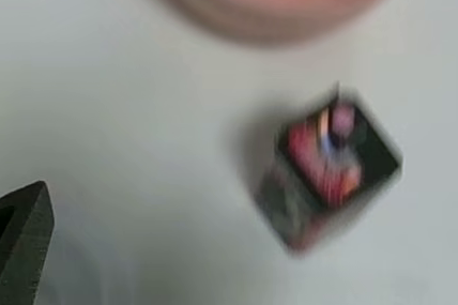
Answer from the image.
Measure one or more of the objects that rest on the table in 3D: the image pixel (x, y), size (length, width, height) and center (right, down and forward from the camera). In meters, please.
- small black box: [330, 162], [0.047, 0.045, 0.082], [0.040, 0.019, 0.323] m

